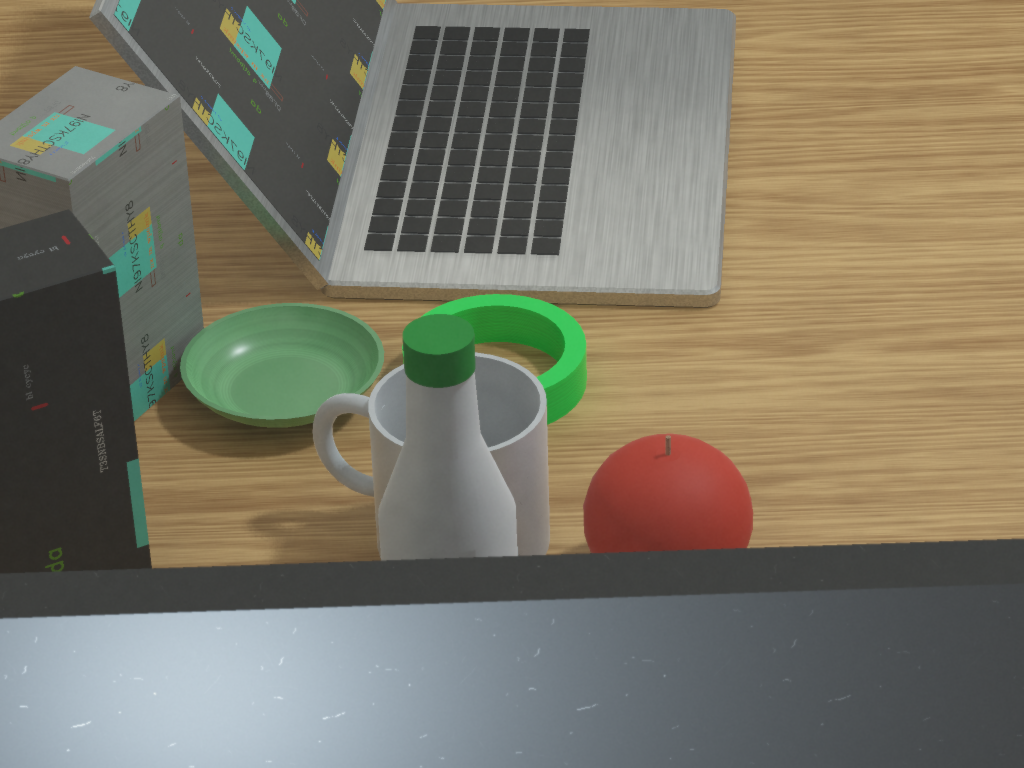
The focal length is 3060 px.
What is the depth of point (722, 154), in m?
1.812
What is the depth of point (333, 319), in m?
1.668
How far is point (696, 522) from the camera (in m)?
1.446
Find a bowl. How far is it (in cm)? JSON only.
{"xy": [280, 362], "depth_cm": 166.2}
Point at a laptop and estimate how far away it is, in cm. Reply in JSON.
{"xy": [460, 140], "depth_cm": 183.2}
